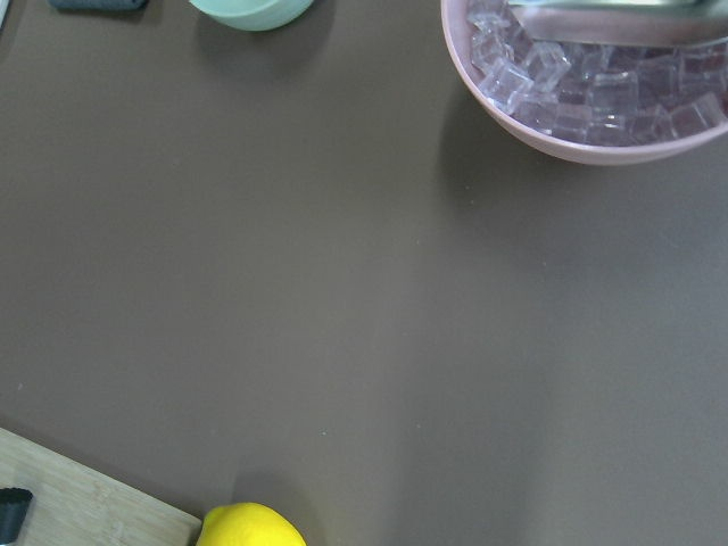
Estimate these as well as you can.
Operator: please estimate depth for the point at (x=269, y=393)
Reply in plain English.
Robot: Measured from the camera, the point at (x=269, y=393) is 40.8 centimetres away.
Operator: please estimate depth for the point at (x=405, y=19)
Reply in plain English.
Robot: Measured from the camera, the point at (x=405, y=19) is 42.2 centimetres away.
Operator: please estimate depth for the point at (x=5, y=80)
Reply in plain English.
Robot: Measured from the camera, the point at (x=5, y=80) is 54.9 centimetres away.
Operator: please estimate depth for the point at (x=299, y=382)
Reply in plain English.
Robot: Measured from the camera, the point at (x=299, y=382) is 40.2 centimetres away.
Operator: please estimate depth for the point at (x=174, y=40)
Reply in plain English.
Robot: Measured from the camera, the point at (x=174, y=40) is 48.9 centimetres away.
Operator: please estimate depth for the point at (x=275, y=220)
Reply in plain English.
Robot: Measured from the camera, the point at (x=275, y=220) is 42.9 centimetres away.
